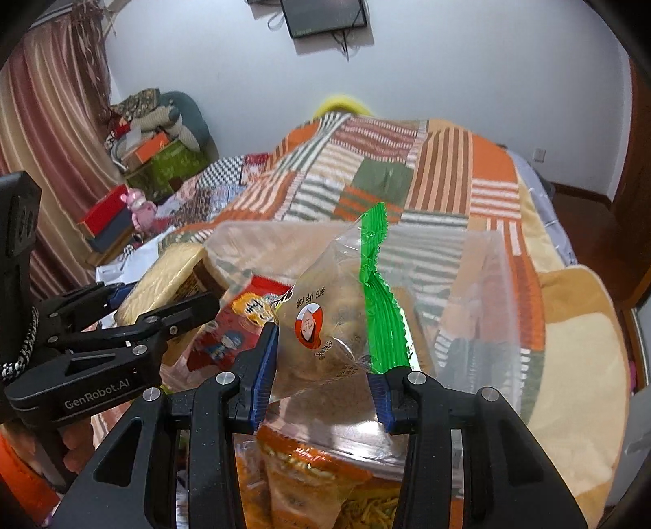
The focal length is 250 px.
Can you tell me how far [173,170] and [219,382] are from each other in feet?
5.259

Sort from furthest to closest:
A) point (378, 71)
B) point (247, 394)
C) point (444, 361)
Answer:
1. point (378, 71)
2. point (444, 361)
3. point (247, 394)

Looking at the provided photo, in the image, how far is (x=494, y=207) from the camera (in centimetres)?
35.8

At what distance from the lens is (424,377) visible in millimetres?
76

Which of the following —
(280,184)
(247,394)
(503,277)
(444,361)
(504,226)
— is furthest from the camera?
(280,184)

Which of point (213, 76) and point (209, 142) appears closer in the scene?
point (213, 76)

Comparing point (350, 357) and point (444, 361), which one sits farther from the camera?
point (444, 361)

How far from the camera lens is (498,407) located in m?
0.055

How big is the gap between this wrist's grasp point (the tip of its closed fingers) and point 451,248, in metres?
0.117

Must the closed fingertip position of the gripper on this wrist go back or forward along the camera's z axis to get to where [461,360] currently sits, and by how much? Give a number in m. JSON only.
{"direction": "forward", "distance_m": 0.032}

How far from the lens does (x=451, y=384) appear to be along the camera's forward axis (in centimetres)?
15.1

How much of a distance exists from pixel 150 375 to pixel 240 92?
1632 mm

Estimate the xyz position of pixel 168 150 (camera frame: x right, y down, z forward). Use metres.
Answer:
(-0.918, -0.733, 1.219)

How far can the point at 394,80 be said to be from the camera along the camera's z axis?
99.7cm

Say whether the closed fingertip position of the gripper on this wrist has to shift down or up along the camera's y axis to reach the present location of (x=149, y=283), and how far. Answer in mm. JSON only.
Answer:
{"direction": "up", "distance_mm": 28}

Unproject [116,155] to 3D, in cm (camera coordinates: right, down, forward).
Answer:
(-138.6, -79.1, 118.3)

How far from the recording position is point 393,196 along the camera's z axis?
1.472 ft

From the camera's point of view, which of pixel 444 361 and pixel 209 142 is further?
pixel 209 142

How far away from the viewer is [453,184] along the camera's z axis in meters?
0.420

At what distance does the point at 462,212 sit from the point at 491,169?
0.460ft

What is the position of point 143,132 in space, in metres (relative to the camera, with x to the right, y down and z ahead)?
(-1.154, -0.913, 1.174)

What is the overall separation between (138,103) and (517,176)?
211.3 centimetres

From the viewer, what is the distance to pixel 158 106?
46.17 inches

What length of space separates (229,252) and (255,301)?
0.139m

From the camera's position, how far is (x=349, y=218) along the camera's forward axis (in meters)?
0.438

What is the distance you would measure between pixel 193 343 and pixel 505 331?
0.252 m

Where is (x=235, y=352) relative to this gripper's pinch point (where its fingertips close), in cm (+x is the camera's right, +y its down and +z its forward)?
(-6.3, 2.5, 4.6)
